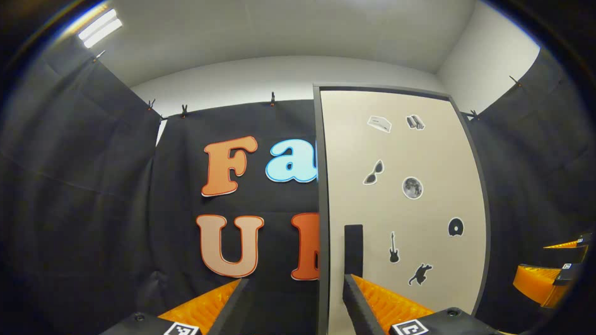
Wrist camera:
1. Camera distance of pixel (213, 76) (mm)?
1875mm
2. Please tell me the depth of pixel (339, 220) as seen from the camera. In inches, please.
13.5in
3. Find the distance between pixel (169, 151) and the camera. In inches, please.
38.7in
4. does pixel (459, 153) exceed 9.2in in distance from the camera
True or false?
true
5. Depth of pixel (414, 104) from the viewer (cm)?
42.3cm
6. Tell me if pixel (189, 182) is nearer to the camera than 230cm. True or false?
true
